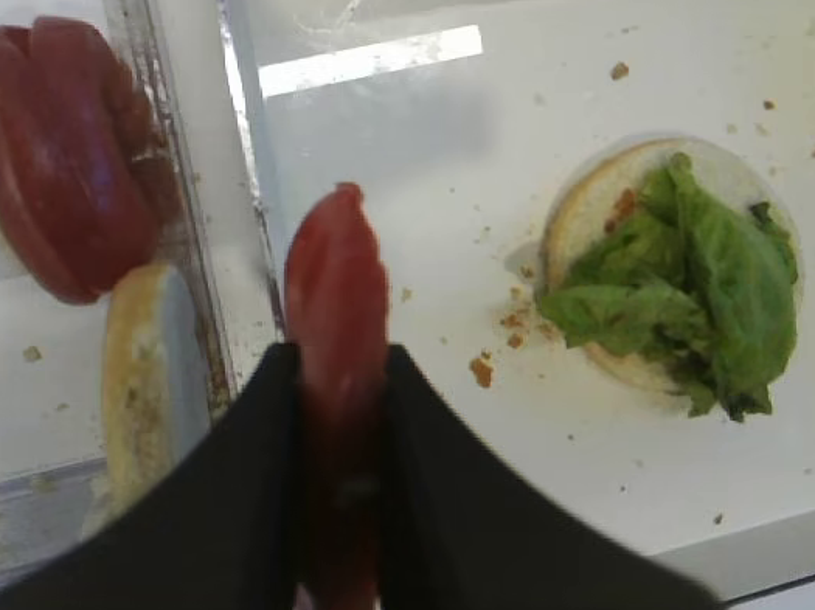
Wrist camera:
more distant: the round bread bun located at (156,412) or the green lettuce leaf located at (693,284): the green lettuce leaf
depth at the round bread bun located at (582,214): 26cm
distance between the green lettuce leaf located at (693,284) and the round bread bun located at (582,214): 4cm
